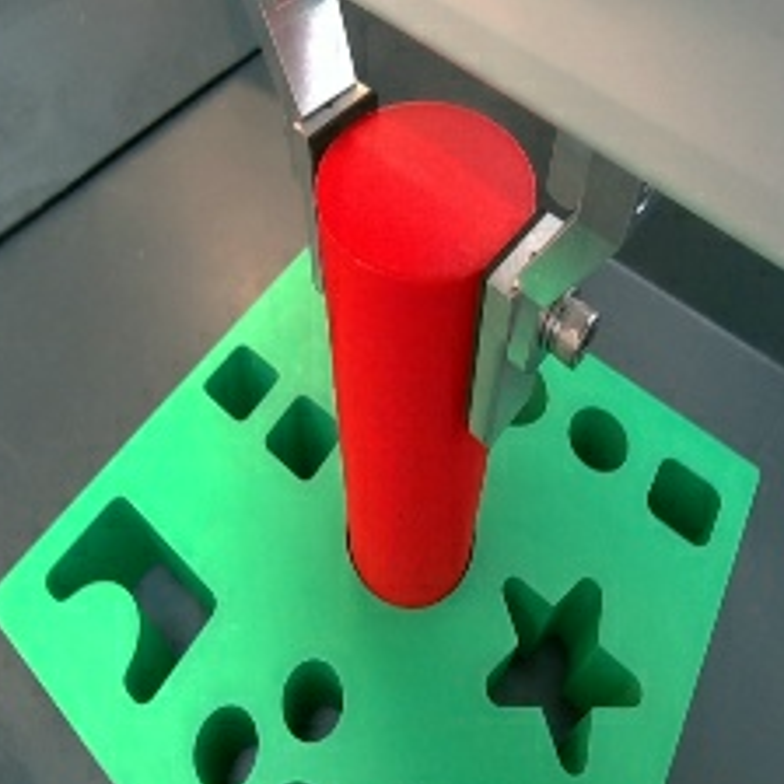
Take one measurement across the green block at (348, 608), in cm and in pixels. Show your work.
Physical size ≈ 24.6 cm
Endpoints: (68, 508), (681, 727)
Apparent size = sqrt((681 - 68)^2 + (727 - 508)^2) = 651 px
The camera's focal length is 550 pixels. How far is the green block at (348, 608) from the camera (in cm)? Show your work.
Distance = focal length * physical size / apparent size = 550 * 24.6 / 651 = 20.8 cm
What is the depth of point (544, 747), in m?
0.189
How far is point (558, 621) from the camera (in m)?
0.242
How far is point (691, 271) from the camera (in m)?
0.338
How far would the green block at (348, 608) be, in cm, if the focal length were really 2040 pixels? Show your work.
Distance = focal length * physical size / apparent size = 2040 * 24.6 / 651 = 77.1 cm
